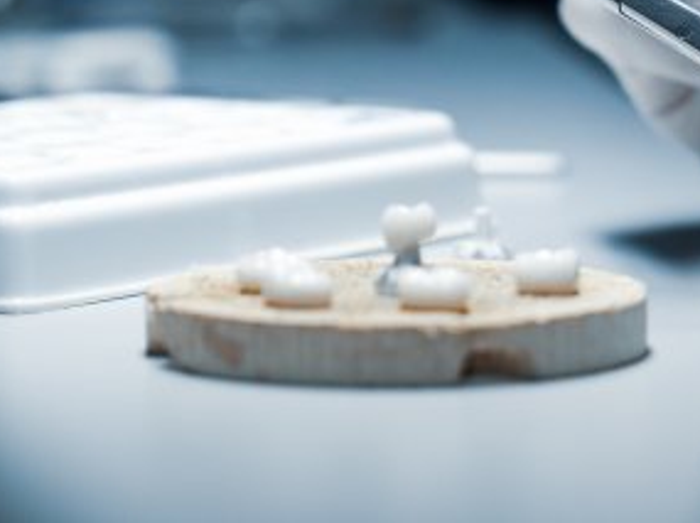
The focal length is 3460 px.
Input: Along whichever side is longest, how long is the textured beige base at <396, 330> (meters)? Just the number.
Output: 0.077
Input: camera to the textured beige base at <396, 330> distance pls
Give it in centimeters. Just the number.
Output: 52.7
